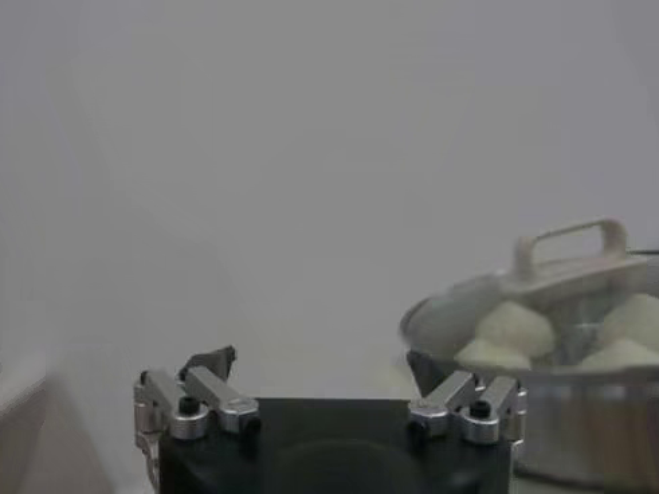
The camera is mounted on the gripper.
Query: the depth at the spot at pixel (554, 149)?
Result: 65.7 cm
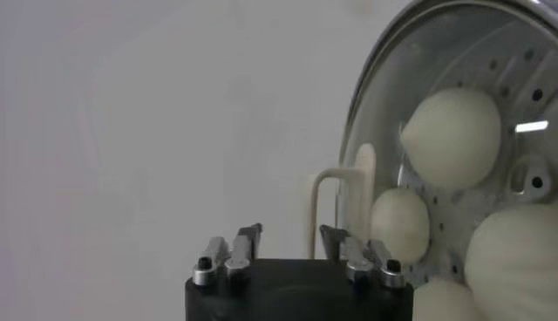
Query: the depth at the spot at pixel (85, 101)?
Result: 45.7 cm
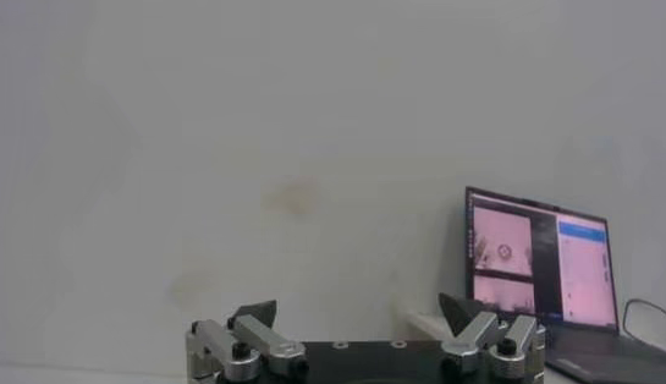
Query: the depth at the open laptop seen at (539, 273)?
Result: 74.9 cm
